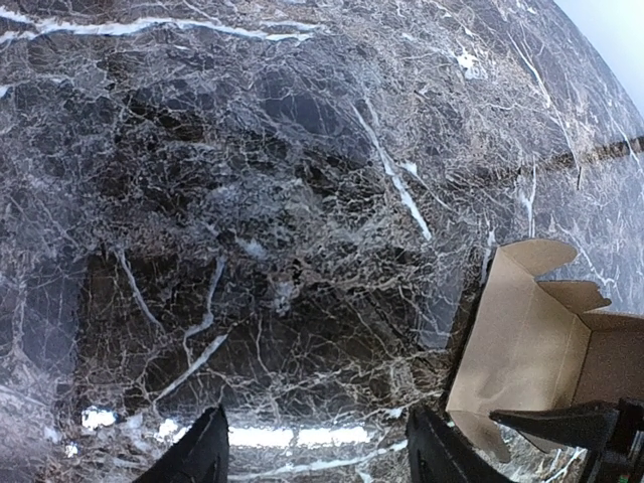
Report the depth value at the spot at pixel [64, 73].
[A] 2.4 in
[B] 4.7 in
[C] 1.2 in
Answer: B
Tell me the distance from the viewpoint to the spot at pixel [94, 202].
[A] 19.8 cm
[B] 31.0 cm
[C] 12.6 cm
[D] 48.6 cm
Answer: C
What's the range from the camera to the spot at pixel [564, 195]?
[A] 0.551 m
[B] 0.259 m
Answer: B
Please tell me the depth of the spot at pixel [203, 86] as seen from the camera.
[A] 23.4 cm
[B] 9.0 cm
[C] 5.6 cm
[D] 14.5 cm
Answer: D
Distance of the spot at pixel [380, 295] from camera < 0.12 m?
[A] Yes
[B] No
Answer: B
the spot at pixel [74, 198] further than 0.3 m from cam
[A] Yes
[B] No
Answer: B
